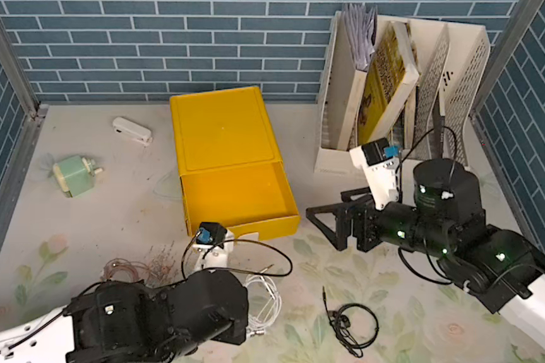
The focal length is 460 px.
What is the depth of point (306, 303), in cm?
90.0
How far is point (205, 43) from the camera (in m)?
1.129
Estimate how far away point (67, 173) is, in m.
0.995
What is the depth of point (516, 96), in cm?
110.0
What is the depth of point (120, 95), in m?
1.253
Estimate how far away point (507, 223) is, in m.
1.026
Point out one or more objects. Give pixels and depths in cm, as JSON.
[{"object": "white stapler", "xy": [122, 126], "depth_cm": 115.1}, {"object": "green manual pencil sharpener", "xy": [76, 173], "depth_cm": 99.7}]
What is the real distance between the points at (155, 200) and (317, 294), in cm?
41.0
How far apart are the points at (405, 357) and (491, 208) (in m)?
0.421
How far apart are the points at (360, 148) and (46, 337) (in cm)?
44.1
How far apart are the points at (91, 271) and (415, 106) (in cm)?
77.0
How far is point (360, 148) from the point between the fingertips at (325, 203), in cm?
12.2
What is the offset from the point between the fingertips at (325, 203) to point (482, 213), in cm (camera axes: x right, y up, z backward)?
15.1, 1.0, 17.4
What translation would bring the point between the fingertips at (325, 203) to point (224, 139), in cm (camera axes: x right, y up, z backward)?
-16.0, 10.2, -15.4
